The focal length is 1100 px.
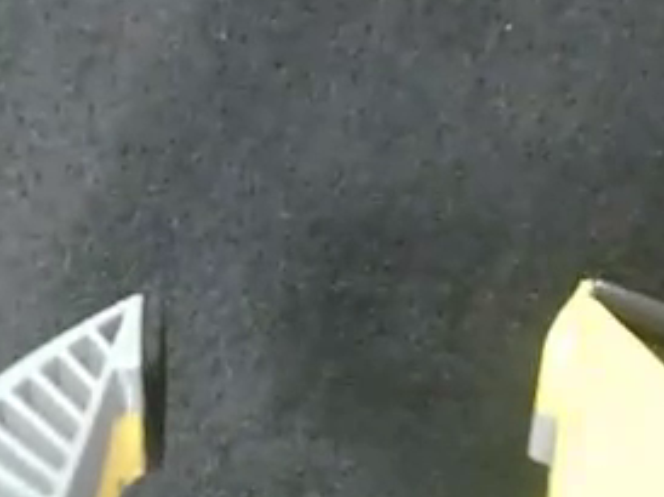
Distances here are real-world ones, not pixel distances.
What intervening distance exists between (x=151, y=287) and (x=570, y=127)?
0.205 feet

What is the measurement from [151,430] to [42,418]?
0.016 m

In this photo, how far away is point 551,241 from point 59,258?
69 mm

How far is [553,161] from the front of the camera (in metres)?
0.157

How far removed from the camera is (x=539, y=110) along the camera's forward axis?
155mm

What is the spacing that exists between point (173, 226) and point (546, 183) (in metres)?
0.052

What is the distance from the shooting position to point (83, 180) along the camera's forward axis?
15.2 centimetres

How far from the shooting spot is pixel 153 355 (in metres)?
0.120

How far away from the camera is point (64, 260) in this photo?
15.3 centimetres

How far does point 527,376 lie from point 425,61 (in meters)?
0.047

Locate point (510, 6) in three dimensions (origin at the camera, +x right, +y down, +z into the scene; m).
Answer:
(0.024, -0.033, 0.153)

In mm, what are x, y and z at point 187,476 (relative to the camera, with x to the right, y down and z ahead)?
(-21, 33, 160)

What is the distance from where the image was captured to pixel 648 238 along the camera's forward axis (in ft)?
0.524

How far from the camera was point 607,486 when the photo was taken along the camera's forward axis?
4.01 inches

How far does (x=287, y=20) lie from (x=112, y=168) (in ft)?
0.105

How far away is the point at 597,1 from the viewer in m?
0.154

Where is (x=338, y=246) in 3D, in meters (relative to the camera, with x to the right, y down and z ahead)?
(0.001, 0.000, 0.156)

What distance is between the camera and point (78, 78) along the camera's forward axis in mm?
149
